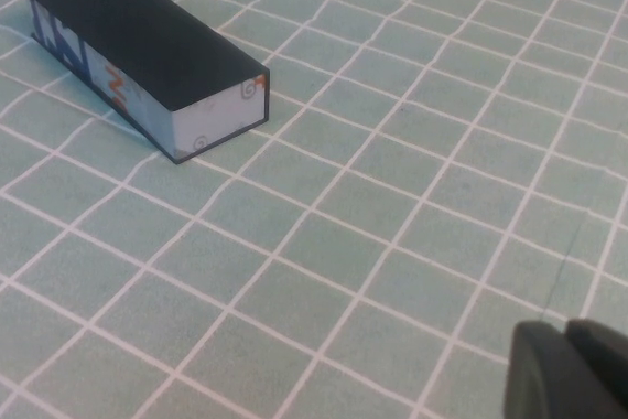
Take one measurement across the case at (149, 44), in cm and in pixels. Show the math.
Real size: about 7.7 cm
Endpoints: (103, 97), (181, 8)
Size in the image = sqrt((181 - 103)^2 + (97 - 8)^2) = 118 px
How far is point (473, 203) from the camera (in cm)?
38.1
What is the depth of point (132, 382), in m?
0.290
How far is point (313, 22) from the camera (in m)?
0.511
